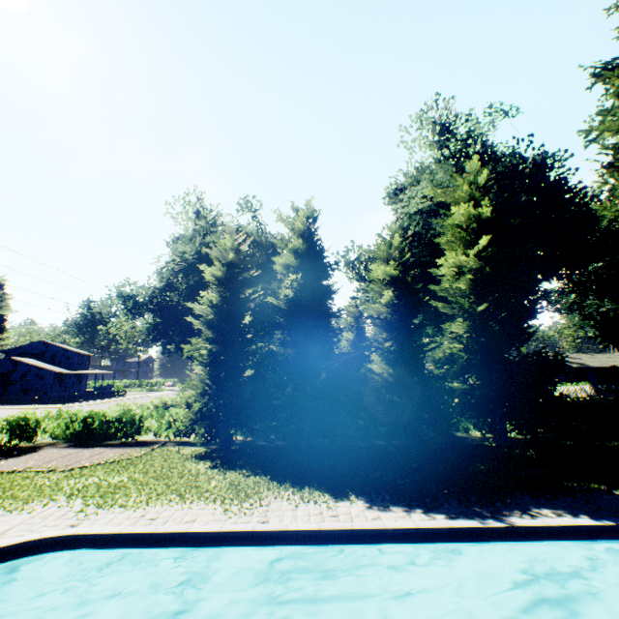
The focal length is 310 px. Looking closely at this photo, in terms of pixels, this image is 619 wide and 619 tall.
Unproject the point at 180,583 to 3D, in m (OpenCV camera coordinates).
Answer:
(-3.16, 6.72, 7.59)

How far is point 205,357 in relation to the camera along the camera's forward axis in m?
16.1

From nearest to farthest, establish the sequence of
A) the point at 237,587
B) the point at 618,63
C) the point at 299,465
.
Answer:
the point at 237,587, the point at 299,465, the point at 618,63

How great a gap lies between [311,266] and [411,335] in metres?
6.66

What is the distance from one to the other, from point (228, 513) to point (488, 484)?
345 inches

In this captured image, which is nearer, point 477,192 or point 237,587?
point 237,587

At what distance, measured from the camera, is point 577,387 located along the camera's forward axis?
36.9 metres

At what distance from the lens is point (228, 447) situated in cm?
1528

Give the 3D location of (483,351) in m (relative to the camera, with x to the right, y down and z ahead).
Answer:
(8.98, 2.18, 16.02)

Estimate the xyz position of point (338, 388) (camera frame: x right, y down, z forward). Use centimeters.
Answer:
(151, 416, 1633)

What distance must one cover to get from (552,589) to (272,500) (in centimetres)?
752

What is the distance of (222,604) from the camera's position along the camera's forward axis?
24.6 feet

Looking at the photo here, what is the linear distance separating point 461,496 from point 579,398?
38507 millimetres

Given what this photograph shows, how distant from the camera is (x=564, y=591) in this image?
7.66 m

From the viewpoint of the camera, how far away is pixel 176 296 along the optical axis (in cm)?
3316

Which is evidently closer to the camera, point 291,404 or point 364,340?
point 291,404

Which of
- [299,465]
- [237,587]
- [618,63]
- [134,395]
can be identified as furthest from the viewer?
[134,395]

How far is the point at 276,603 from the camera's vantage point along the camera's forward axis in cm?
753

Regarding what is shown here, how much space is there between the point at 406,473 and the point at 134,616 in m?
9.21

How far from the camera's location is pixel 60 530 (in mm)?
7840

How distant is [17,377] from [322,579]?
58823 millimetres

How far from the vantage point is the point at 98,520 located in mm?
8430

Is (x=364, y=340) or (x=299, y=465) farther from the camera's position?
(x=364, y=340)
